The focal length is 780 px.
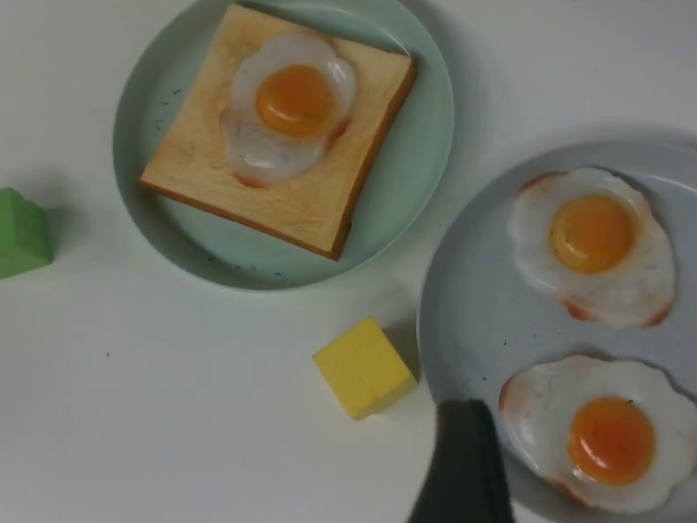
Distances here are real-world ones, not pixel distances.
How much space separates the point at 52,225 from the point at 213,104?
4.66 inches

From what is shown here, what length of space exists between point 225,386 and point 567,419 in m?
0.17

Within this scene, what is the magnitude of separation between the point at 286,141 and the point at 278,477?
0.17m

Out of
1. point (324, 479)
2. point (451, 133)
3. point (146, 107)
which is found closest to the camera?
point (324, 479)

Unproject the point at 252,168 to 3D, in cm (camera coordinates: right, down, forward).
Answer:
(-5.0, -4.9, 41.4)

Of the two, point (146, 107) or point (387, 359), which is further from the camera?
point (146, 107)

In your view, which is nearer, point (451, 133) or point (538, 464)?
point (538, 464)

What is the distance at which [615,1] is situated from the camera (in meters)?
0.43

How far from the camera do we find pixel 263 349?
41.1cm

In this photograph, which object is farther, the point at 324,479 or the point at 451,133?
the point at 451,133

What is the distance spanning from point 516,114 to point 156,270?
8.40 inches

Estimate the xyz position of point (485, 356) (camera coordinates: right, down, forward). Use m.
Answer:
(0.068, 0.047, 0.387)

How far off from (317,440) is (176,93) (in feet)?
0.70

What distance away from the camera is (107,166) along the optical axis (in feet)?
1.51

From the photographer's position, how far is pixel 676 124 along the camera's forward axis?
406 mm

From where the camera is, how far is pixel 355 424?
39.2 centimetres

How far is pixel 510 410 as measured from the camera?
375 mm

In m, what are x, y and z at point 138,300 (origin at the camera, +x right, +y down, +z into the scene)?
(-0.115, 0.021, 0.432)

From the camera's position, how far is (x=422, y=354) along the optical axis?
0.38m

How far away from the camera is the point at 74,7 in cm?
49.6

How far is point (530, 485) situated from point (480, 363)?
6.1 cm

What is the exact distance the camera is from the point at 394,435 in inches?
15.22

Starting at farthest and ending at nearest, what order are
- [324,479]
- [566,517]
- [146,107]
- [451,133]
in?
1. [146,107]
2. [451,133]
3. [324,479]
4. [566,517]
